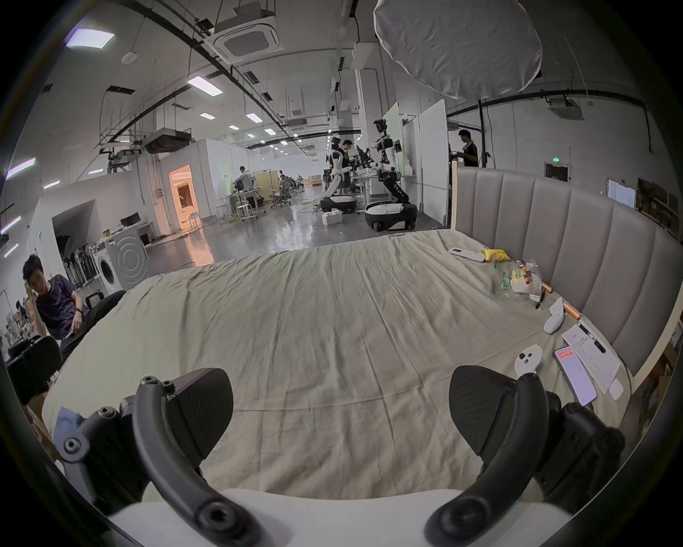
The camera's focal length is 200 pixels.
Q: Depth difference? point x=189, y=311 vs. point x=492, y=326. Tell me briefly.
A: by 169 mm
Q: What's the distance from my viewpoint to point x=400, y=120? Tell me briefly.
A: Roughly 2892 mm from the viewpoint.
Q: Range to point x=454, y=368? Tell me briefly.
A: Looks like 318 mm.
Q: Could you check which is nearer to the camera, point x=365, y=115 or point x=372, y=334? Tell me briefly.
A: That's point x=372, y=334.
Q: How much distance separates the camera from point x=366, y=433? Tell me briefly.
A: Somewhere near 241 mm.
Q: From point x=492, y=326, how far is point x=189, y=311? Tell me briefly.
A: Just about 893 mm.
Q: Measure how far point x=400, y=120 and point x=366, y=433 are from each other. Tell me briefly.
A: Approximately 4159 mm.
